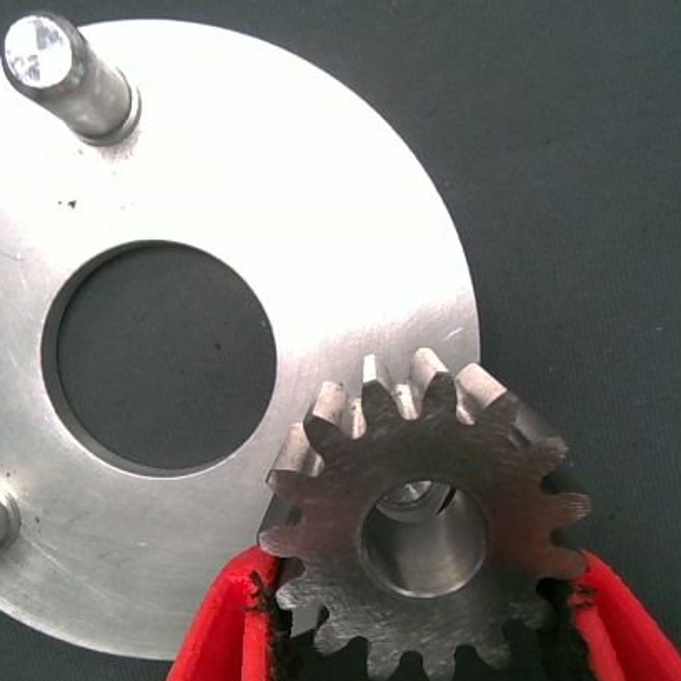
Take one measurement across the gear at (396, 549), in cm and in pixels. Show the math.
Real size ≈ 3.9 cm
Endpoints: (318, 646), (518, 399)
Size in pixels = √((518 - 318)² + (646 - 399)²) = 318 px
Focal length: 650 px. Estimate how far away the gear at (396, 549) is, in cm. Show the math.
Depth = focal length × real size / size in pixels = 650 × 3.9 / 318 = 8.0 cm
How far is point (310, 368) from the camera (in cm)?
13.7
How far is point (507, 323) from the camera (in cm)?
14.0
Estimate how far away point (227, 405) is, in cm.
14.2
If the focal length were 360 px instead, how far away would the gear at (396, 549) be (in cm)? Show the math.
Depth = focal length × real size / size in pixels = 360 × 3.9 / 318 = 4.4 cm
